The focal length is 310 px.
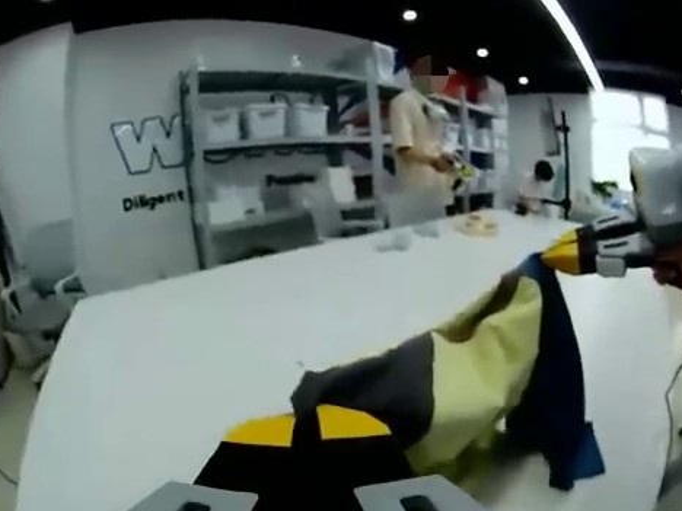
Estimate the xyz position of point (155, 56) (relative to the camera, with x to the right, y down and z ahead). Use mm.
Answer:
(-1487, -1724, 1856)

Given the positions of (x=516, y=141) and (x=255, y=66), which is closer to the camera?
(x=255, y=66)

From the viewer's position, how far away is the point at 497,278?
2.585ft

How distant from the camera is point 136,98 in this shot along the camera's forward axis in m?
1.86

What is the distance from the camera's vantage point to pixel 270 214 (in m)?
2.17

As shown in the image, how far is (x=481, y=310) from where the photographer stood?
0.24m

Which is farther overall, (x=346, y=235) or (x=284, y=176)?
(x=284, y=176)

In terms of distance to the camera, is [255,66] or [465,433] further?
[255,66]

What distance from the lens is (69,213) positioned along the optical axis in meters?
1.52

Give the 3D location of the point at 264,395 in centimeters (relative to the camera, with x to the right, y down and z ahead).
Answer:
(-10.5, 19.9, 39.9)

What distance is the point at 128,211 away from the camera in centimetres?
202.6

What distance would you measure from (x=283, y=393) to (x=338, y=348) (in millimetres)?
139

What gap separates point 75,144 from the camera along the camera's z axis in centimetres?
161.1

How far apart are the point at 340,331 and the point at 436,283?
330 mm

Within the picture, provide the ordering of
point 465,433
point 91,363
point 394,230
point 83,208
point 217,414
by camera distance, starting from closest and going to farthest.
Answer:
1. point 465,433
2. point 217,414
3. point 91,363
4. point 394,230
5. point 83,208

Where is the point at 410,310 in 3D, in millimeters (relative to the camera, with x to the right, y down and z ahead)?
(148, 115, 639)

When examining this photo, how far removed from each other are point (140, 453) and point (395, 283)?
2.217ft

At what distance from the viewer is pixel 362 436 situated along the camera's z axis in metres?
0.08

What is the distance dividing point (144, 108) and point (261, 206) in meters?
1.31

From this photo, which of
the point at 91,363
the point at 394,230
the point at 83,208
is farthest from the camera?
the point at 83,208

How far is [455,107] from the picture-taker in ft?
10.88

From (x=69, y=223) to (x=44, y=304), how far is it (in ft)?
1.89

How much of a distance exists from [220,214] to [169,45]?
1.68 meters
